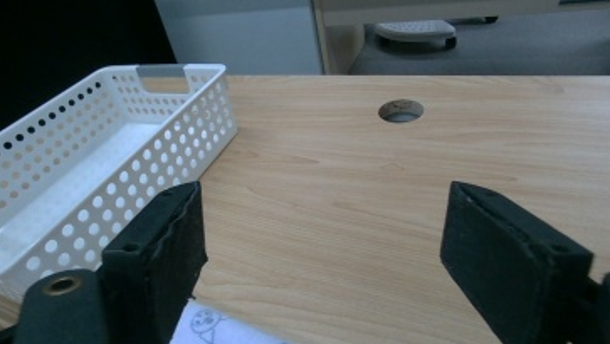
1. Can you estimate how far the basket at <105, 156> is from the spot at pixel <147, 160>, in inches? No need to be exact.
Looks like 7 in.
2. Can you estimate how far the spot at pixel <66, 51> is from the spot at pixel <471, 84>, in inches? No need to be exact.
Looks like 48 in.
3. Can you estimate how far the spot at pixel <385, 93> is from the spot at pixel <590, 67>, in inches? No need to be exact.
Looks like 56 in.
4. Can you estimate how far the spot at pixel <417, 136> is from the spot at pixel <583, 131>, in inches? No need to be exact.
Looks like 6 in.
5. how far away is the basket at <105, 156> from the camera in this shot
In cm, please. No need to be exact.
Estimated at 45 cm.
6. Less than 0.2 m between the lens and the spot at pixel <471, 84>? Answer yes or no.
no
